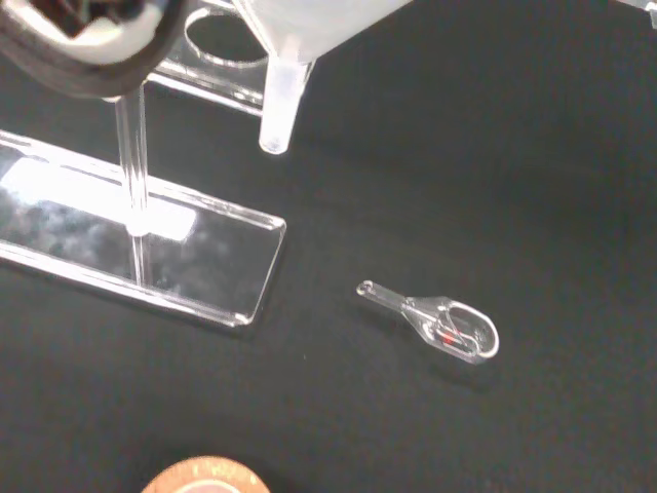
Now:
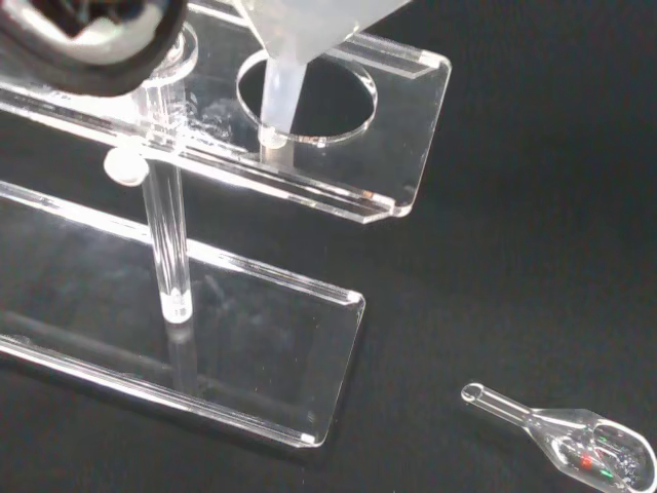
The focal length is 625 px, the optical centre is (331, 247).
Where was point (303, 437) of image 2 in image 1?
[236, 316]
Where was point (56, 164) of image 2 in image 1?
[37, 118]
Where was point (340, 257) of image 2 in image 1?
[268, 194]
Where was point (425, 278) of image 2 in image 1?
[335, 211]
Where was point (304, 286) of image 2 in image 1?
[239, 213]
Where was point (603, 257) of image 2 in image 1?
[473, 199]
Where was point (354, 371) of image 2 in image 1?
[277, 274]
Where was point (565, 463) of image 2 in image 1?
[431, 338]
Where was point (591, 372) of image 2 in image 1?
[457, 278]
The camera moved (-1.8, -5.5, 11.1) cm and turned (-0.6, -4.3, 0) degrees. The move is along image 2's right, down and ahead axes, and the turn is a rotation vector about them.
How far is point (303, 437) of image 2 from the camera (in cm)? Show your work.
Match in image 1: (236, 316)
Lens distortion: small
With the camera's turn undone = (236, 316) rotated by (0.6, 4.3, 0) degrees = (284, 309)
Shift in y = 309 - 437 = -128 px
Pixels from centre = 309 - 247 = 62 px
Depth = (focal length * move down - pixels from centre * move ahead) / shift = (625 * (-5.5) - 62 * 11.1) / (-128) = (-3437.5 - 688.2) / (-128) = -4125.7 / (-128) = 32.2 cm
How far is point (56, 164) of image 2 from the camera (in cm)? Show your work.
Match in image 1: (37, 118)
Lens distortion: small
With the camera's turn undone = (37, 118) rotated by (0.6, 4.3, 0) degrees = (92, 115)
Shift in y = 115 - 164 = -49 px
Pixels from centre = 115 - 247 = -132 px
Depth = (focal length * move down - pixels from centre * move ahead) / shift = (625 * (-5.5) - (-132) * 11.1) / (-49) = (-3437.5 - (-1465.2)) / (-49) = -1972.3 / (-49) = 40.3 cm
